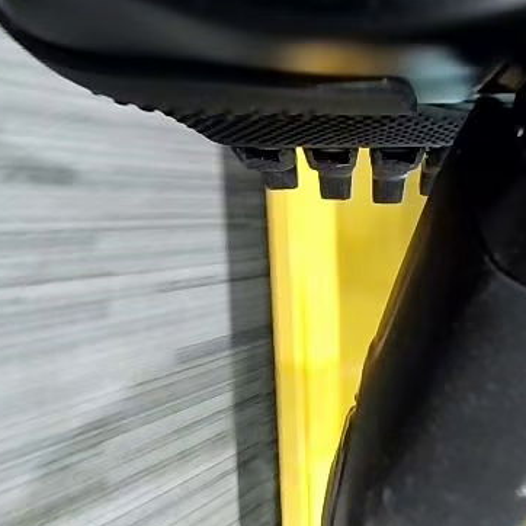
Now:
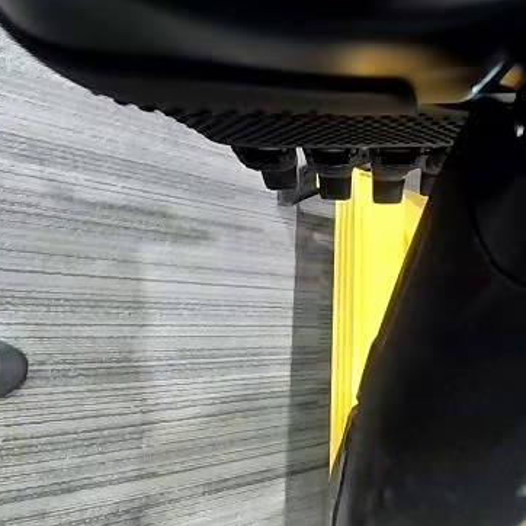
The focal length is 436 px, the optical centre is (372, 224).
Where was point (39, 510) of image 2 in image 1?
[16, 293]
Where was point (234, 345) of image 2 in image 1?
[172, 161]
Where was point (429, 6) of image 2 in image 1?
on the gripper
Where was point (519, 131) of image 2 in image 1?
on the gripper
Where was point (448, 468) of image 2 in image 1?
on the gripper
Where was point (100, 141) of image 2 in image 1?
out of view
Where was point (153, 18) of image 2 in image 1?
on the gripper
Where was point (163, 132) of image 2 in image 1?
out of view
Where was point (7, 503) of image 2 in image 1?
out of view
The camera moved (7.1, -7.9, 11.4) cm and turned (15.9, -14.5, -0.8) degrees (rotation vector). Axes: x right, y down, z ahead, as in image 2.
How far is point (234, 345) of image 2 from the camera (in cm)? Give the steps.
Match in image 1: (172, 161)
Lens distortion: small
Without the rotation = (172, 161) rotated by (-15.9, 14.5, 0.8) degrees = (295, 282)
Shift in y = 282 - 345 = -63 px
Pixels from centre = 282 - 224 = 58 px
Depth = (focal length × move down - pixels from centre × move ahead) / shift = (436 × (-7.9) - 58 × 11.4) / (-63) = (-3444.4 - 661.2) / (-63) = -4105.6 / (-63) = 65.2 cm
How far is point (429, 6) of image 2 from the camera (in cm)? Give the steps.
Match in image 1: it moves with the camera, so can't triangulate
Depth by eye ≈ 4.9 cm
